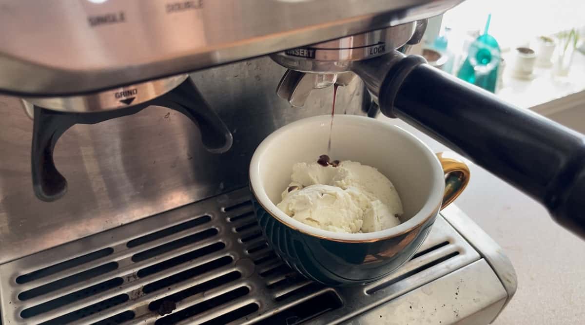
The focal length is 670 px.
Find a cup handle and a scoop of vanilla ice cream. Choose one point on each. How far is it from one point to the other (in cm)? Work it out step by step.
Cup handle: at (453, 178), depth ≈ 38.8 cm
Scoop of vanilla ice cream: at (341, 198), depth ≈ 35.5 cm
Offset across the image ≈ 6.7 cm
Depth offset = 38.8 - 35.5 = 3.3 cm
Total distance = √(offset across the image² + depth offset²) = √(6.7² + 3.3²) = 7.5 cm
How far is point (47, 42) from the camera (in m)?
0.23
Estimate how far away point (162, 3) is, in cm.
24.1
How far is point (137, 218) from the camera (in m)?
0.41
